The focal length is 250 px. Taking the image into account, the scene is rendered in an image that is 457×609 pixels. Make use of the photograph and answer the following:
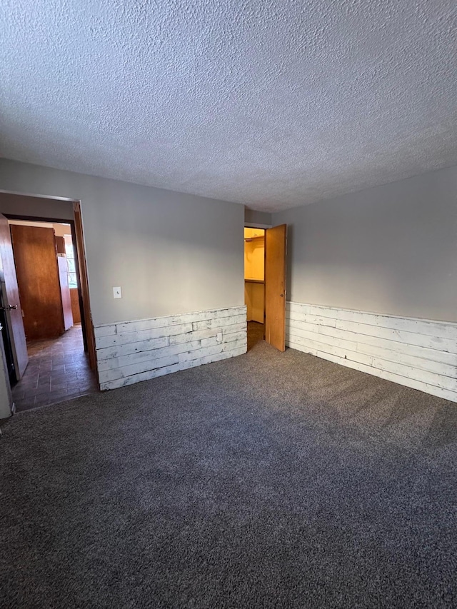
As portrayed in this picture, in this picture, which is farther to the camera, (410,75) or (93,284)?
(93,284)

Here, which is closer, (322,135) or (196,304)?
(322,135)

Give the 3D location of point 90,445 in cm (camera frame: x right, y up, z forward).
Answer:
(-112, -114, 201)

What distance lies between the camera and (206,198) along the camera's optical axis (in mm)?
3449

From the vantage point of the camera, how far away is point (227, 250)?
147 inches

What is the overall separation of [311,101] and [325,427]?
95.6 inches

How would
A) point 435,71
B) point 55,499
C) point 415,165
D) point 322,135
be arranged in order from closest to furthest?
1. point 435,71
2. point 55,499
3. point 322,135
4. point 415,165

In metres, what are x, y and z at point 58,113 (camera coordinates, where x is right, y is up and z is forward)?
(-1.08, 1.21, 1.58)

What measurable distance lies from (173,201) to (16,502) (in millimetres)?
3077

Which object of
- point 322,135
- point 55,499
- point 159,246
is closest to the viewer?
point 55,499

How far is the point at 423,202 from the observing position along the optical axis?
8.84ft

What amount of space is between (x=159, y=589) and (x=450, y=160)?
3723 mm

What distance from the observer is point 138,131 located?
178cm

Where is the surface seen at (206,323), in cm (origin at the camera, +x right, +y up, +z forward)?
(-32, -28, 361)

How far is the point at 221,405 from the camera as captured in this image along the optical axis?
2590 millimetres

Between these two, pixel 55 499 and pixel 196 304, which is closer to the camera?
pixel 55 499

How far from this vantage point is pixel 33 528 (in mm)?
1352

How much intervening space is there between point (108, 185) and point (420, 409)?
13.2 ft

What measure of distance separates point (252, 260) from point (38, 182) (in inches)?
190

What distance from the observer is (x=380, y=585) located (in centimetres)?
110

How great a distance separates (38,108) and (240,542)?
2734 mm

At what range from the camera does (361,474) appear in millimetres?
1698

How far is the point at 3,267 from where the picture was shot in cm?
302
